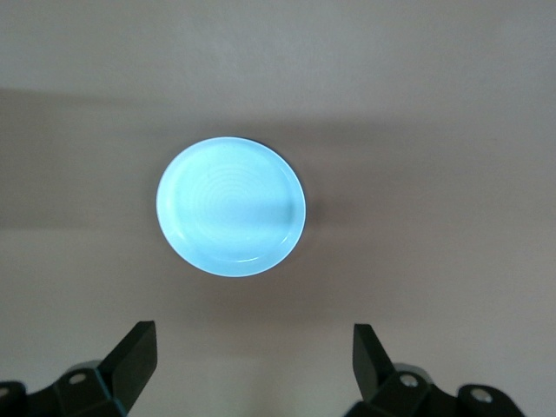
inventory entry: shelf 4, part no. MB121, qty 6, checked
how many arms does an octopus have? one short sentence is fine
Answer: an octopus has eight arms.
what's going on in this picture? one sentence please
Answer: a pale blue round dish sits on a plain greyish surface, seen from above with two dark gripper fingers at the bottom edge.
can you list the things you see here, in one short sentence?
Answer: there's a light blue plate, a plain pale surface and two gripper fingers.
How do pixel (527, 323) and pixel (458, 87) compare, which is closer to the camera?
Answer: pixel (458, 87)
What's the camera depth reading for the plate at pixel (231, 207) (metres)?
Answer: 0.438 metres
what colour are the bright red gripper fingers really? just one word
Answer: black
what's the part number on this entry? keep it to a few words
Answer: part no. MB121
